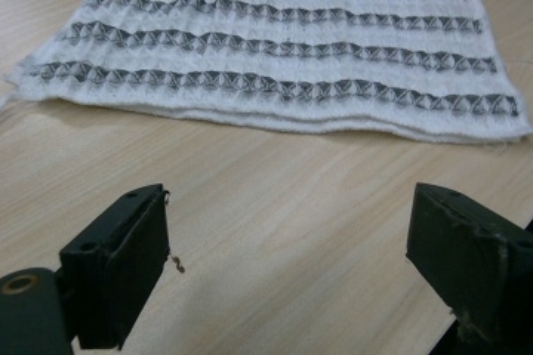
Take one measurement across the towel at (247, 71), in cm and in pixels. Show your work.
Actual size ≈ 28.5 cm
Edges: (12, 71), (504, 71)
Size in pixels = 504 - 12 = 492 px
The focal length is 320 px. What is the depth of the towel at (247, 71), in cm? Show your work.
Distance = focal length × actual size / size in pixels = 320 × 28.5 / 492 = 18.5 cm
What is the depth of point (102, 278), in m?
0.062
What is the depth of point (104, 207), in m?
0.138
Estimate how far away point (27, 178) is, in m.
0.144
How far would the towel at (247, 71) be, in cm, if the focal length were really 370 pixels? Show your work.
Distance = focal length × actual size / size in pixels = 370 × 28.5 / 492 = 21.4 cm
